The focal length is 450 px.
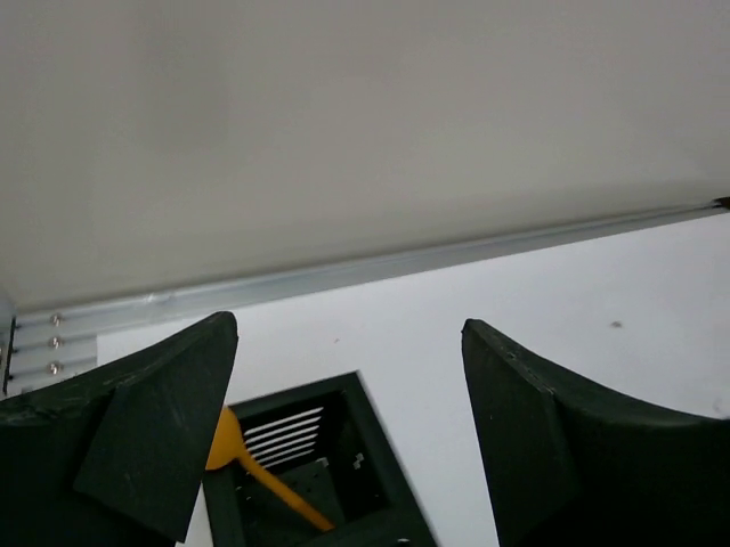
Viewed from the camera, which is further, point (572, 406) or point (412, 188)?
point (412, 188)

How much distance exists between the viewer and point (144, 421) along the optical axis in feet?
0.302

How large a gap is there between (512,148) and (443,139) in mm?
107

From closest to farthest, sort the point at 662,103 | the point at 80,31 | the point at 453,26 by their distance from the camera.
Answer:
the point at 80,31
the point at 453,26
the point at 662,103

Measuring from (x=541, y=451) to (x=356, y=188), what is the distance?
0.445 meters

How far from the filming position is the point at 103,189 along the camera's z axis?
39.6 cm

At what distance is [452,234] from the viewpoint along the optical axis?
632mm

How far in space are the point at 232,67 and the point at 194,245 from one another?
19.7 cm

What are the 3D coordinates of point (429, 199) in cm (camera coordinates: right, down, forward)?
(8.1, -9.7, 56.1)

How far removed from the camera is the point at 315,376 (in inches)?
17.17

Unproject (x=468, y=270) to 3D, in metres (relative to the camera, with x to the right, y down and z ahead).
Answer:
(0.135, -0.009, 0.586)

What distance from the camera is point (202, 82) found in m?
0.358

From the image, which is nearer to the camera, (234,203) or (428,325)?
(234,203)

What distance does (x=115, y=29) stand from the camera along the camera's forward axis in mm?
311

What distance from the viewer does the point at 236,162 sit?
16.71 inches

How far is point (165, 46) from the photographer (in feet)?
1.083

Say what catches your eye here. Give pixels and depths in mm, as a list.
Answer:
- black bin [293, 394]: 277 mm

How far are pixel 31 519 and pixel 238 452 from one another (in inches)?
7.60
